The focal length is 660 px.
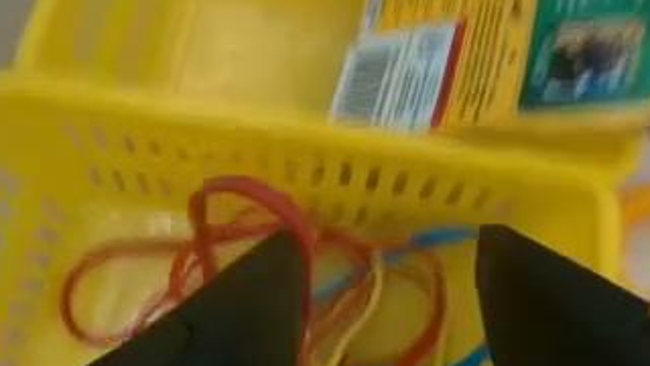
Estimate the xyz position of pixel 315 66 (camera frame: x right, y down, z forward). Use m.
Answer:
(-0.003, -0.040, 0.223)

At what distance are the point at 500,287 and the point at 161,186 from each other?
0.382 feet

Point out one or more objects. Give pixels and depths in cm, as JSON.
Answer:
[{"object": "perforated yellow basket", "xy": [49, 175], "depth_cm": 17.6}]

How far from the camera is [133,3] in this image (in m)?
0.20

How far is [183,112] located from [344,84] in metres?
0.07

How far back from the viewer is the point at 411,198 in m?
0.17

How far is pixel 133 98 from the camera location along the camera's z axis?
5.99 inches

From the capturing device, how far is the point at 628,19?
155 millimetres

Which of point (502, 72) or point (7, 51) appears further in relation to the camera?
point (7, 51)

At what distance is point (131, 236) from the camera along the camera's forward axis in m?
0.20

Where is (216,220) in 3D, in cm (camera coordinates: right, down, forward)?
(-3.2, 1.1, 19.6)

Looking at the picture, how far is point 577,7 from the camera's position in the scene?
0.17 meters

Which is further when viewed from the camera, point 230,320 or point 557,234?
point 557,234

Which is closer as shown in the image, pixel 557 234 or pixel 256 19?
pixel 557 234

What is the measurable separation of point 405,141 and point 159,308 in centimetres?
8.8

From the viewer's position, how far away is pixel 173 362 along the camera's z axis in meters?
0.06

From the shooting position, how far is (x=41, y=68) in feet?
0.53

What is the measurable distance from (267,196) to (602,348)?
0.12 m
